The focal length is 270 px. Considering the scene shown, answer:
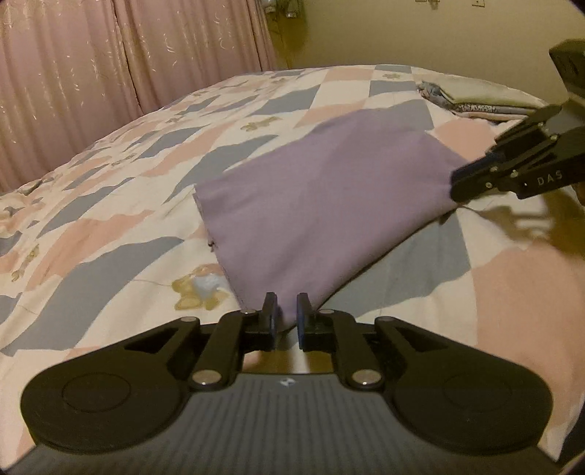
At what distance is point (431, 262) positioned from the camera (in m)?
0.17

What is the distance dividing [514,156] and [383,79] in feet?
2.00

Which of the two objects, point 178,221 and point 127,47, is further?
point 127,47

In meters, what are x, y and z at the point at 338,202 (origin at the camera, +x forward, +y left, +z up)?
(0.215, -0.040, 0.024)

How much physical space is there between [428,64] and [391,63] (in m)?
0.32

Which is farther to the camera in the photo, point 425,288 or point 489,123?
point 489,123

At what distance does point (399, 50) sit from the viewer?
1.62 metres

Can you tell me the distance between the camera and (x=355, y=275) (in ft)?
0.56

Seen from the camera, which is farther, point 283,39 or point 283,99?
point 283,39

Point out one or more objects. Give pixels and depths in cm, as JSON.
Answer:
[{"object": "purple garment", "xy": [322, 197], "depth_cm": 22.1}, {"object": "patchwork quilt", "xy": [109, 219], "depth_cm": 33.1}]

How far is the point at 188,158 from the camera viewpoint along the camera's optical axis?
44.9 cm

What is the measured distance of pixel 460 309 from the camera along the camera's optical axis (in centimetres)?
13.1

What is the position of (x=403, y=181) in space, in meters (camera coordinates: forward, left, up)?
(0.223, -0.103, 0.046)

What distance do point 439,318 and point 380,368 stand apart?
0.311 ft

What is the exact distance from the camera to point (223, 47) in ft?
5.86

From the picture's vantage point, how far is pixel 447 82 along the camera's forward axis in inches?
16.95

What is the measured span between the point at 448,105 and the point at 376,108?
0.14 meters

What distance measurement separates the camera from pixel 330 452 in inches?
1.45
